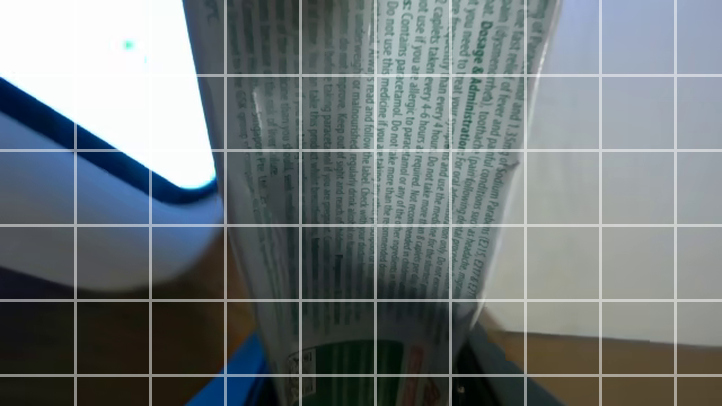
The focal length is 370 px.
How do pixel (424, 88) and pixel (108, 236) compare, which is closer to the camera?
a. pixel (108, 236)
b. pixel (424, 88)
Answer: b.
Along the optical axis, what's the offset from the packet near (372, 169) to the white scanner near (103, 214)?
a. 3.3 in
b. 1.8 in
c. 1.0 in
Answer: a.
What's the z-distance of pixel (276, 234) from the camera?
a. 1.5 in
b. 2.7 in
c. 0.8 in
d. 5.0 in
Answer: b.
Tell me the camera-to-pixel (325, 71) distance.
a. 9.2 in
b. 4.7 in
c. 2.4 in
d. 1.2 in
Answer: c.
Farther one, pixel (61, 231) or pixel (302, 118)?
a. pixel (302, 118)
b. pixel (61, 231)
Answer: b.
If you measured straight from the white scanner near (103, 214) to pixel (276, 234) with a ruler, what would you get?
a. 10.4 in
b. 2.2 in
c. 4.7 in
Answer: c.
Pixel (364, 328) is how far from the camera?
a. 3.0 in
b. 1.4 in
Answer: a.
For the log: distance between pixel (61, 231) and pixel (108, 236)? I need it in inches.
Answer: 0.6 in
